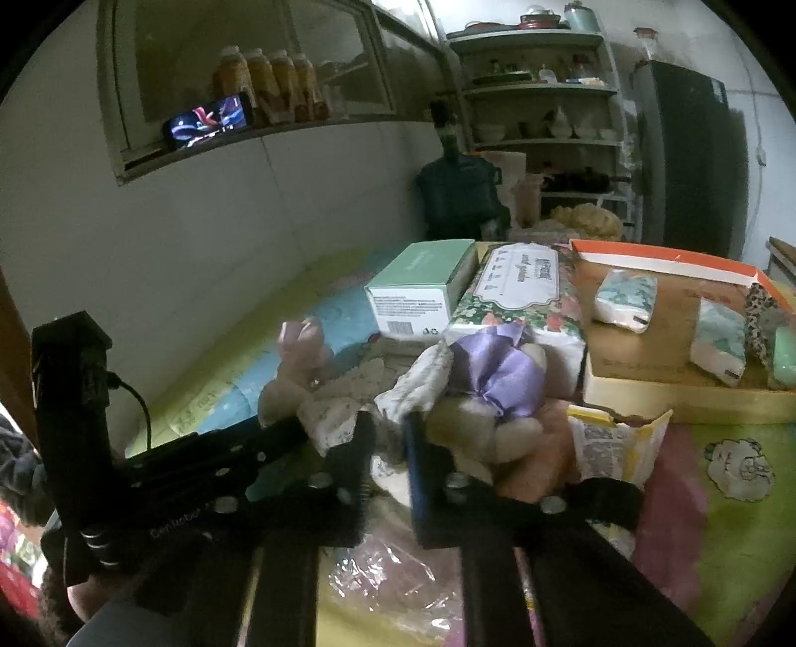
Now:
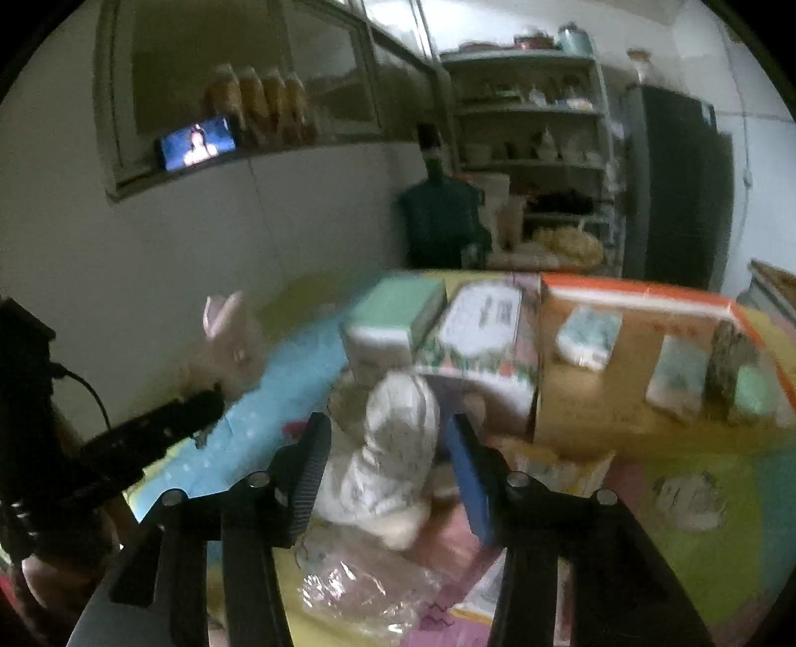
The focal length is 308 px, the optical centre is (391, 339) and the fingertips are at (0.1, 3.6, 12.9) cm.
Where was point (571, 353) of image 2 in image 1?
[611, 314]
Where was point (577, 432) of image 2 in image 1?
[627, 394]
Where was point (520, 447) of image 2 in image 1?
[571, 409]
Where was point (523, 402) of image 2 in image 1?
[574, 357]
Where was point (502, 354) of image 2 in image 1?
[548, 308]
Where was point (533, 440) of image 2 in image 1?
[583, 401]
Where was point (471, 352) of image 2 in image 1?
[514, 306]
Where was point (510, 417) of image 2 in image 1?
[561, 374]
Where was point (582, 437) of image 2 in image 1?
[633, 399]
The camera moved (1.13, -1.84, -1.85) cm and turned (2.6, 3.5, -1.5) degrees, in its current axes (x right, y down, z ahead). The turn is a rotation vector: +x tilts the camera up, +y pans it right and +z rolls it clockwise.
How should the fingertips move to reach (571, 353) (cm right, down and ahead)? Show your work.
Same point in image 1: (611, 314)
Lens distortion: too large to triangulate
Depth ≈ 23.1 cm
Right of the camera ≈ 15.4 cm
Down from the camera ≈ 1.1 cm
From the fingertips = (right, down, depth) - fingertips = (15.4, 1.1, 23.1) - (0.1, 3.6, 12.9) = (15.3, -2.5, 10.2) cm
Between the fingers? no
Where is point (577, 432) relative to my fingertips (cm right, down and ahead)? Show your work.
Same point in image 1: (627, 394)
Lens distortion: too large to triangulate
Depth ≈ 15.6 cm
Right of the camera ≈ 11.4 cm
Down from the camera ≈ 5.6 cm
From the fingertips = (right, down, depth) - fingertips = (11.4, 5.6, 15.6) - (0.1, 3.6, 12.9) = (11.3, 2.0, 2.7) cm
Between the fingers? no
